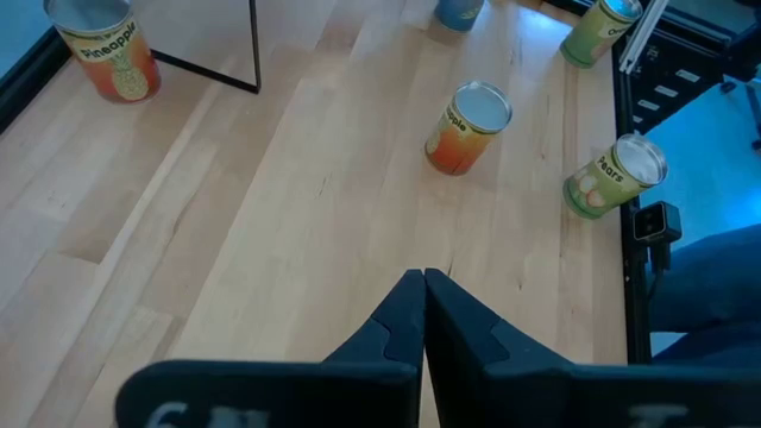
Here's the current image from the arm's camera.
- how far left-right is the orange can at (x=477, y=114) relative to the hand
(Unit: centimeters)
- That's 8.8 cm to the right.
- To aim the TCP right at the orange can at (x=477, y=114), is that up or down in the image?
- Head up to aim at the orange can at (x=477, y=114).
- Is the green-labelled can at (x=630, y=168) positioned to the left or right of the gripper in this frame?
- Right, that's it.
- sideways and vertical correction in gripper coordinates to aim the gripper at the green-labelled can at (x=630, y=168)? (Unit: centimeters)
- The in-plane displacement from the gripper axis to the green-labelled can at (x=630, y=168) amounts to 26.8 cm to the right and 3.9 cm down.
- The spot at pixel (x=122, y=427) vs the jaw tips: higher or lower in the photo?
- The spot at pixel (x=122, y=427) is lower in the photo.
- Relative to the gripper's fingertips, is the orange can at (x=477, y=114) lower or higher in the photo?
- In the photo, the orange can at (x=477, y=114) appears higher than the gripper's fingertips.
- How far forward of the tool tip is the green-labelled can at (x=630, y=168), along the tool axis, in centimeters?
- The green-labelled can at (x=630, y=168) is 32.9 cm ahead.
